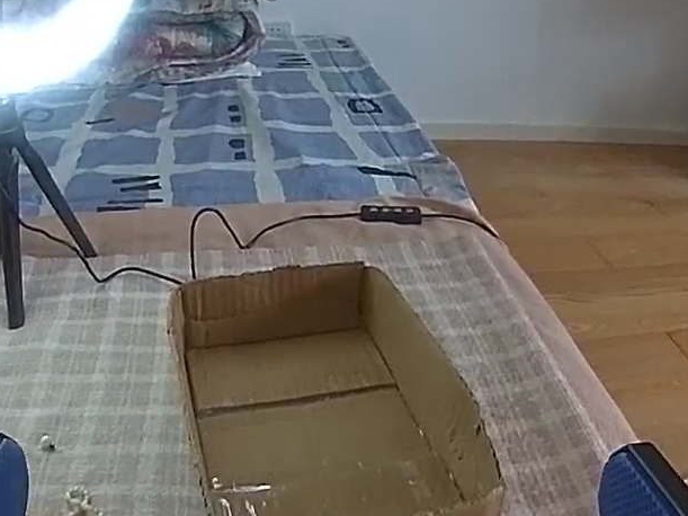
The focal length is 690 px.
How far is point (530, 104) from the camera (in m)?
1.951
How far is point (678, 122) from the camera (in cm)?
201.2
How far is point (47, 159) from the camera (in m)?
0.967
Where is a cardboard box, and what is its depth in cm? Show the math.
Position in the image: (461, 411)
Endpoints: (198, 451), (466, 384)
Apparent span = √((466 − 198)² + (451 − 384)²) = 276 px
Real span ≈ 18.7 cm
Depth = focal length × real span ÷ apparent span = 690 × 18.7 ÷ 276 = 46.8 cm
